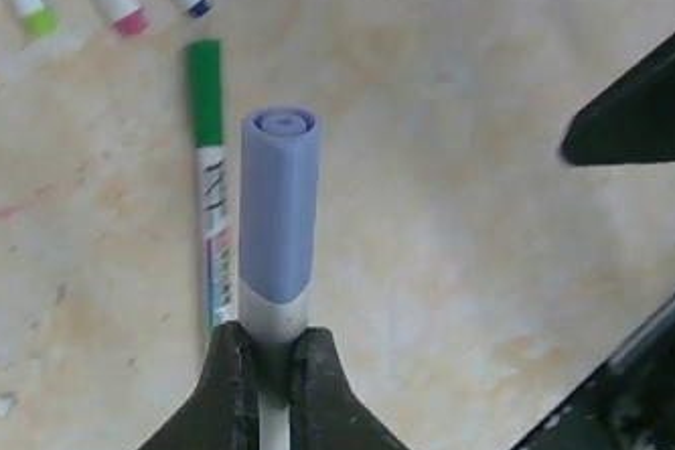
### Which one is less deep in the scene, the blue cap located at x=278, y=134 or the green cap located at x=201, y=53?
the blue cap

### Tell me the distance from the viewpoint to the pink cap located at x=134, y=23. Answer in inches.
11.3 inches

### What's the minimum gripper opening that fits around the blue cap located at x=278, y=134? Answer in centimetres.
1.1 centimetres

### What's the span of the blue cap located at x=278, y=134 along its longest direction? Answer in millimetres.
31 millimetres

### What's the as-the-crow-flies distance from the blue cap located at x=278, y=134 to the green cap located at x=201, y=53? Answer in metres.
0.195 metres

